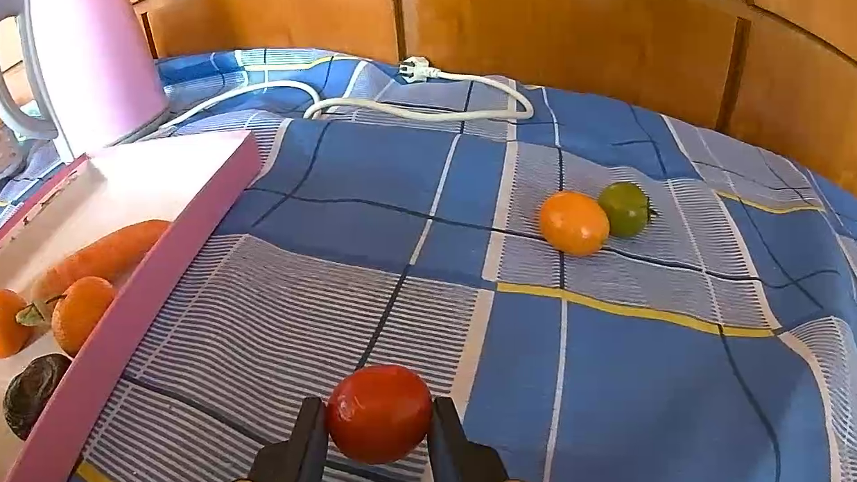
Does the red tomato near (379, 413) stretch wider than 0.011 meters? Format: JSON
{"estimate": true}
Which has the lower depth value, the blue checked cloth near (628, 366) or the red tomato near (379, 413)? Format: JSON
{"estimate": "red tomato"}
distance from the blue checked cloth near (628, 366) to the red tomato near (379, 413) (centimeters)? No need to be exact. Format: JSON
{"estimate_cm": 12}
